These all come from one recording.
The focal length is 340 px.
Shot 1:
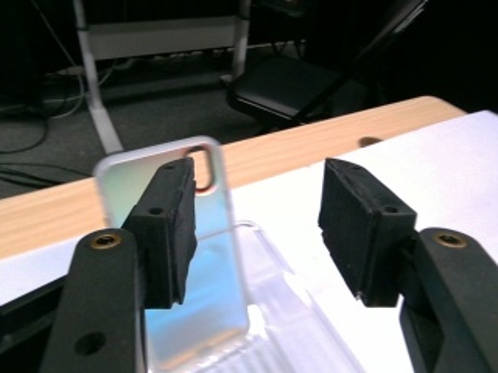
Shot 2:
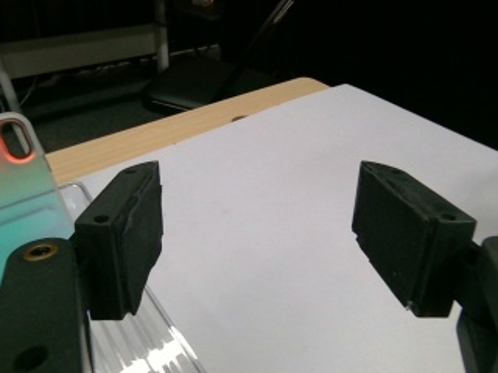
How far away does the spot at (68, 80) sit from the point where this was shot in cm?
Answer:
197.9
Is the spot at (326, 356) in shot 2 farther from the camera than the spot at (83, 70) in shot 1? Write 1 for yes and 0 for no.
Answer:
0
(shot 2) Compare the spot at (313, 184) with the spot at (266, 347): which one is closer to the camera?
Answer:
spot at (266, 347)
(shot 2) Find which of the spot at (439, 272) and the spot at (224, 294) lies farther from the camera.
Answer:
spot at (224, 294)
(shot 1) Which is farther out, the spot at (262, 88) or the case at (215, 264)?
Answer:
spot at (262, 88)
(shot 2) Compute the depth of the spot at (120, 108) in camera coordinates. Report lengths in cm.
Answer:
179.3
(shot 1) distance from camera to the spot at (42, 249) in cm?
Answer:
28.1
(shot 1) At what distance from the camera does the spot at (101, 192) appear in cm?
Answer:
17.5
